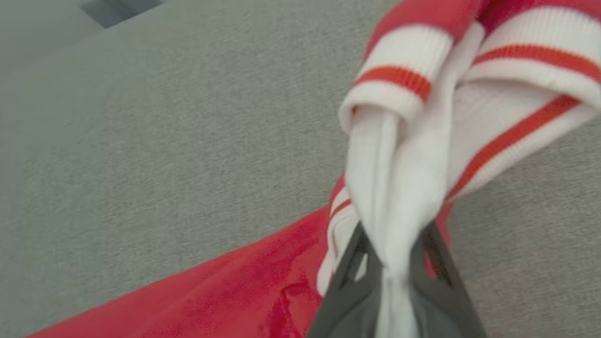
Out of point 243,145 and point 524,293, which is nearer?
point 524,293

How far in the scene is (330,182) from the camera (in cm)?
24.1

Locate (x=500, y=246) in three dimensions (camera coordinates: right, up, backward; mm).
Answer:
(96, -37, -191)

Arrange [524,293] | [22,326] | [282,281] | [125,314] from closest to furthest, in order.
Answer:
[524,293] → [282,281] → [125,314] → [22,326]

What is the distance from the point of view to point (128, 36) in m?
0.385

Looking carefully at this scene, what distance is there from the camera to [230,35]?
0.329m

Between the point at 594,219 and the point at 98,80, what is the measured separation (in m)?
0.369

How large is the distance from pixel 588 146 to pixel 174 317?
0.233 m

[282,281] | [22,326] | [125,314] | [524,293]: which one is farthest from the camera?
[22,326]

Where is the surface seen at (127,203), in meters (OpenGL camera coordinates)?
(-0.112, -0.023, -0.299)

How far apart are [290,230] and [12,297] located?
0.686ft

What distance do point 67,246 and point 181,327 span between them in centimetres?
12.1

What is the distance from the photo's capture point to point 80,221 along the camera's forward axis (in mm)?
311

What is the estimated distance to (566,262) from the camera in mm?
176

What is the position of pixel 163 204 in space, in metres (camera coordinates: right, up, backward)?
(-0.085, -0.023, -0.286)

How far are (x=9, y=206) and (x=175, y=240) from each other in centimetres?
16.2

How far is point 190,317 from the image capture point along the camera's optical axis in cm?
23.4

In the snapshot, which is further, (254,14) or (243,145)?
(254,14)

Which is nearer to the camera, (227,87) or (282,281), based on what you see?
(282,281)

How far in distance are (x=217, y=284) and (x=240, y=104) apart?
0.393ft

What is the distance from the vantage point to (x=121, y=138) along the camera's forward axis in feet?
1.078

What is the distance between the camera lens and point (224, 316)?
0.756 ft

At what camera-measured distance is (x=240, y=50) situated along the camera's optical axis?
316 millimetres
